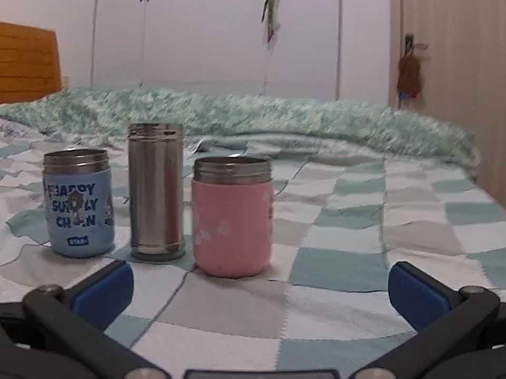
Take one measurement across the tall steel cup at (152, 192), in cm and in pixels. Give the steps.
Real span ≈ 5.8 cm
Endpoints: (129, 192), (183, 192)
Span in the image = 183 - 129 = 54 px
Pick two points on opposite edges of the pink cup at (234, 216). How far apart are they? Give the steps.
Real span ≈ 7.6 cm
Endpoints: (192, 216), (272, 216)
Span in the image = 272 - 192 = 80 px
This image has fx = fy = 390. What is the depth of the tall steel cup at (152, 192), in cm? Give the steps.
Distance from the camera = focal length × real span / span in the image = 390 × 5.8 / 54 = 41.9 cm
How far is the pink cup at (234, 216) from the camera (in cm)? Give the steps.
Distance from the camera = focal length × real span / span in the image = 390 × 7.6 / 80 = 37.0 cm
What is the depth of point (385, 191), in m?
0.695
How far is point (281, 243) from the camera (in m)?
0.463
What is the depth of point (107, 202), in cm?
40.1
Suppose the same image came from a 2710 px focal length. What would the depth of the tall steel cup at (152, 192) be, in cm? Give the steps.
Distance from the camera = focal length × real span / span in the image = 2710 × 5.8 / 54 = 291.1 cm
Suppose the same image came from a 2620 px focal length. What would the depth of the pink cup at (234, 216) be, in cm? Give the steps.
Distance from the camera = focal length × real span / span in the image = 2620 × 7.6 / 80 = 248.9 cm
